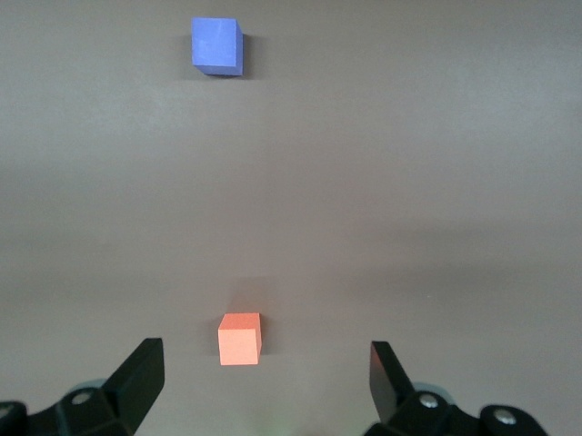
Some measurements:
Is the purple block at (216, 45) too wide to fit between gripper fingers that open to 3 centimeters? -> Yes
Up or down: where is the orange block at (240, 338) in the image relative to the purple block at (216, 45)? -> Down
